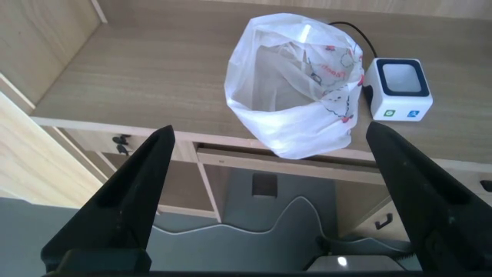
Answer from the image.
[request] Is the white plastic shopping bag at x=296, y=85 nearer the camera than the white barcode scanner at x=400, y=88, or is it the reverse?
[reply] The white barcode scanner is the nearer one.
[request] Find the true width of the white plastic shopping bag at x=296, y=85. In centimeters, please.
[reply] I'd put it at 24.9 cm.
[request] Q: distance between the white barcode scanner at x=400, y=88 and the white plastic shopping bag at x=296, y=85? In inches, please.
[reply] They're about 7.6 in apart.
